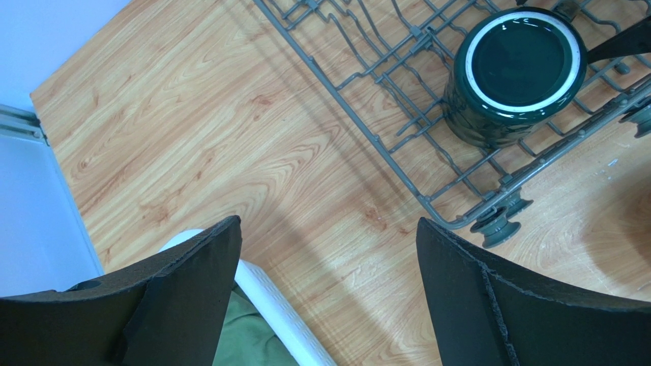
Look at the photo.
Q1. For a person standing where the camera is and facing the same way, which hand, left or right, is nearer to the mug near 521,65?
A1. right

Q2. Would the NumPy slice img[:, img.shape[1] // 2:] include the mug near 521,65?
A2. yes

